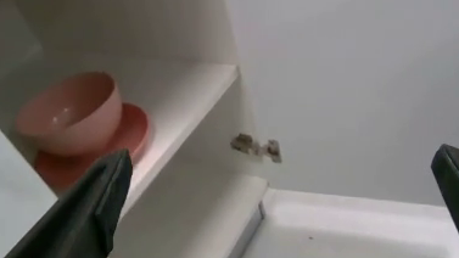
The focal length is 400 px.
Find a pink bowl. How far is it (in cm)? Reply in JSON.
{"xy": [65, 105], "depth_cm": 60.5}
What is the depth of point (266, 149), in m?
0.802
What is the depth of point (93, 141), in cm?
53.9
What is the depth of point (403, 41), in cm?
56.2
